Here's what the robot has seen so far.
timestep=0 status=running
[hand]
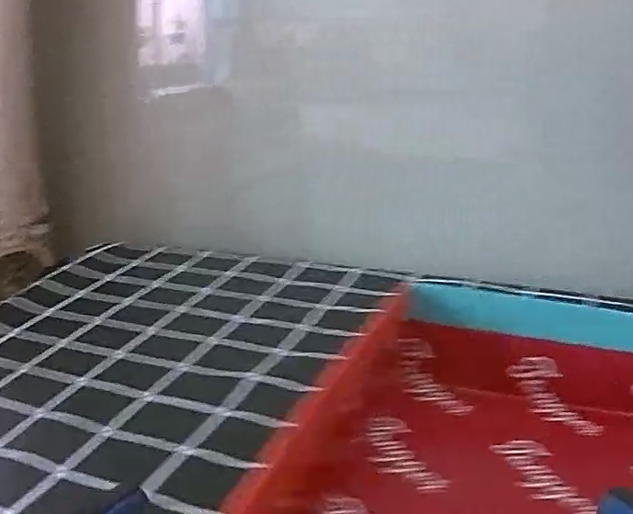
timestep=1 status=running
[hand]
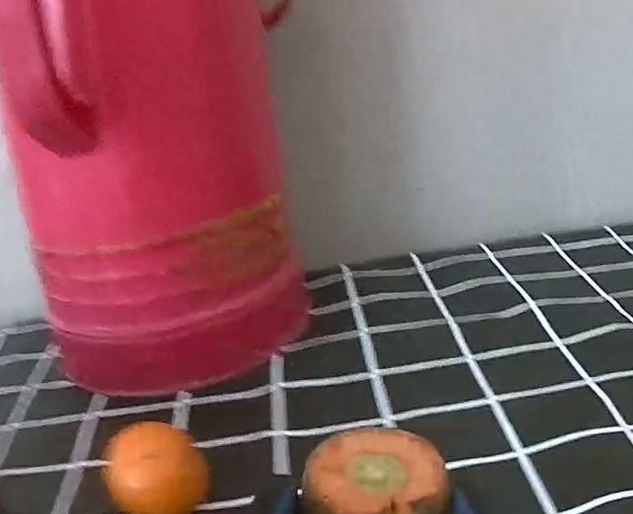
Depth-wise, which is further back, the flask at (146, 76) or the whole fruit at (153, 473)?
The flask.
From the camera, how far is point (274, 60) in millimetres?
425mm.
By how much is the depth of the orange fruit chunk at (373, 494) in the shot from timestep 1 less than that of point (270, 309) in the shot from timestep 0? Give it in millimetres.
339mm.
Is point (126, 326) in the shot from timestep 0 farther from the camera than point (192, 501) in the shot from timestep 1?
Yes.
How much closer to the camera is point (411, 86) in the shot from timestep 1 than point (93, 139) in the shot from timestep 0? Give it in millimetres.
219mm.
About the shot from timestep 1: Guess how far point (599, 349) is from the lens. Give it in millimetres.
302mm.
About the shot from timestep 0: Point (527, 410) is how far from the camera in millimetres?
336mm.
